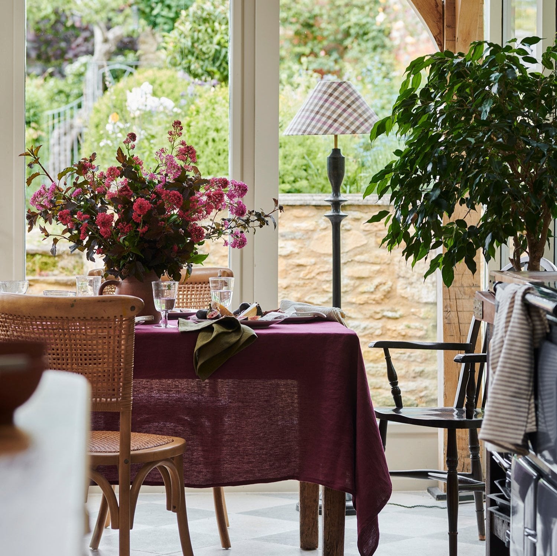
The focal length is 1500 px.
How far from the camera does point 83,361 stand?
372 cm

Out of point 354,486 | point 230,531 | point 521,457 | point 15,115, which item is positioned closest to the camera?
point 521,457

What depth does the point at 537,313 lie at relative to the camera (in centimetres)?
288

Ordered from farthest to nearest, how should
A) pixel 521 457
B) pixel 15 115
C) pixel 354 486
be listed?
pixel 15 115, pixel 354 486, pixel 521 457

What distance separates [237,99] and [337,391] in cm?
299

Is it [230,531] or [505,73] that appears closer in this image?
[505,73]

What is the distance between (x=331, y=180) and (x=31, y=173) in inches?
55.6

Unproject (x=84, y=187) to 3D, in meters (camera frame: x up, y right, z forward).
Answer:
(0.28, -0.61, 4.66)

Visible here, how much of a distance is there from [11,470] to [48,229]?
19.7ft

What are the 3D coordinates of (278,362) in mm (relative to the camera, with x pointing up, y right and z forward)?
(-240, 1, 4219)

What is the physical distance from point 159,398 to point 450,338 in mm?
2661

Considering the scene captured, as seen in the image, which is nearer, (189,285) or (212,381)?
(212,381)

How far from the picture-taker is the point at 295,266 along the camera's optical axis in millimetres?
7039

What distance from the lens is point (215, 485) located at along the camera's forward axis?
14.2 ft

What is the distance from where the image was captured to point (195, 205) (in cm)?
473

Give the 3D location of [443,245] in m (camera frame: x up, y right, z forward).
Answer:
(0.11, 0.58, 5.22)

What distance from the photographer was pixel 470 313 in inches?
265

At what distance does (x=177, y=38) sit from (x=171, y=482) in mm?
3147

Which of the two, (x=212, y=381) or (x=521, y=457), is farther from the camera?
(x=212, y=381)

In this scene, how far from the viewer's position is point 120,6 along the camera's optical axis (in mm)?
6945

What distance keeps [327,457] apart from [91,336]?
829 mm

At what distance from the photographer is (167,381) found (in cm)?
425

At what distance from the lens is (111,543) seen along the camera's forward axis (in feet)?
17.9
